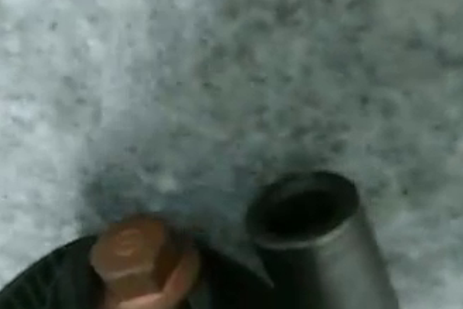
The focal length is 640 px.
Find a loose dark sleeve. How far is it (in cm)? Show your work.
Location: (331, 264)
Endpoints: (292, 295), (383, 258)
Size in the image = √((383 - 292)² + (295 - 258)²) = 98 px
True size ≈ 1.5 cm
Distance from the camera = focal length × true size / size in the image = 640 × 1.5 / 98 = 9.8 cm
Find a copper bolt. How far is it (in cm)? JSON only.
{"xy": [147, 264], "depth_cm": 9.6}
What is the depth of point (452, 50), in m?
0.089
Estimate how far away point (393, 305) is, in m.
0.101
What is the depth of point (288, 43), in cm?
9.4
